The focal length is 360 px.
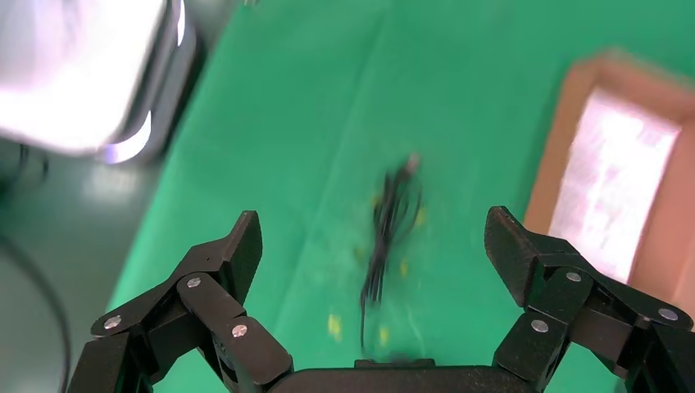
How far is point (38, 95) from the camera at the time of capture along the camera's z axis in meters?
0.317

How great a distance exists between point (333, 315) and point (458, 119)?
0.262 meters

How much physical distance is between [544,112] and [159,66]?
0.427 meters

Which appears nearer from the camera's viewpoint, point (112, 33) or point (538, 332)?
point (538, 332)

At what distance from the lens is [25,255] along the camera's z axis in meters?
0.340

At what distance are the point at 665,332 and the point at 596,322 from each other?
1.6cm

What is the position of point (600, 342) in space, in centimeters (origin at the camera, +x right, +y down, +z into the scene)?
(6.9, 3.9, 9.7)

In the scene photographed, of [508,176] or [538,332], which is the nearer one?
[538,332]

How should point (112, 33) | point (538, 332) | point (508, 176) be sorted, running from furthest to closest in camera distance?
point (508, 176) > point (112, 33) > point (538, 332)

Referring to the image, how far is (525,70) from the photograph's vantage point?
424 millimetres

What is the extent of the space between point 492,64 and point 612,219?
0.246 meters

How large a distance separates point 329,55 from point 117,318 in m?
0.350

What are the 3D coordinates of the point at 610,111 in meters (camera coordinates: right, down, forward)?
(0.323, -0.110, 0.440)

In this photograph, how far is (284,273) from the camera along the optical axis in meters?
0.381

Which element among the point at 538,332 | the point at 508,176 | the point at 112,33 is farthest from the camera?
the point at 508,176

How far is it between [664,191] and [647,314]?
0.490 meters

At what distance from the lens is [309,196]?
0.383 metres

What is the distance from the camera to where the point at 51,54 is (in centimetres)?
31.8

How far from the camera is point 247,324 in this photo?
0.084 m

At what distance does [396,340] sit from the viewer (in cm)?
40.2

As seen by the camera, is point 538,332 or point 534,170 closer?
point 538,332

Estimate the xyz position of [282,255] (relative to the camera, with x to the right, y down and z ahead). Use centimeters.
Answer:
(-7.2, 5.9, 38.0)

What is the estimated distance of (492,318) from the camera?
0.419m
